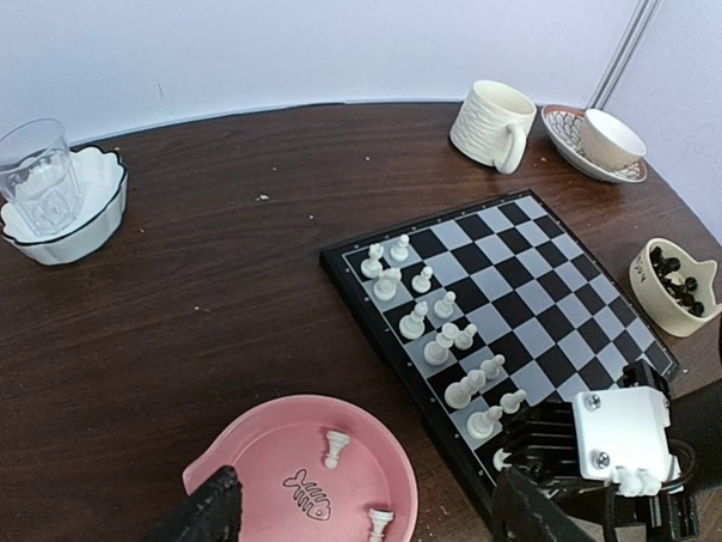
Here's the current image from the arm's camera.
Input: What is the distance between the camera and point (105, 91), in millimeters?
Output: 411 mm
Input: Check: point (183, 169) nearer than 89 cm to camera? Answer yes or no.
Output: yes
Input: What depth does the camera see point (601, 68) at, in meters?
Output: 0.703 m
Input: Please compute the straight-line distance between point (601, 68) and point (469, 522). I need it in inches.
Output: 35.5 in
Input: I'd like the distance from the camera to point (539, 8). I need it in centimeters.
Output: 54.4 cm
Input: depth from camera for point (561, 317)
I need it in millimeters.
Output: 341 mm
